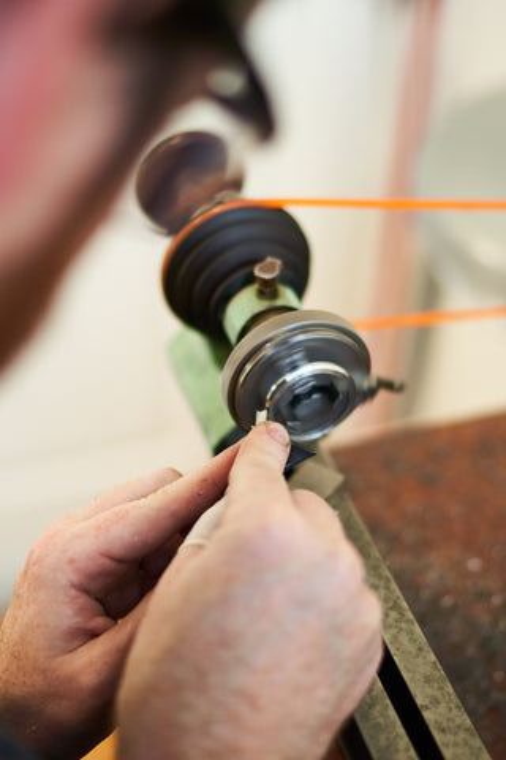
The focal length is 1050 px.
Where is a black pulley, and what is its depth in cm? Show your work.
Position in the image: (231, 262)
Endpoints: (165, 295), (298, 225)
Size in the image = √((298 - 165)² + (295 - 225)²) = 150 px
Actual size ≈ 6.0 cm
Depth = focal length × actual size / size in the image = 1050 × 6.0 / 150 = 42.0 cm
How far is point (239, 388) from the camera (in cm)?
36.7
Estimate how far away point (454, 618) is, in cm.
46.5
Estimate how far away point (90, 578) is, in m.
0.361
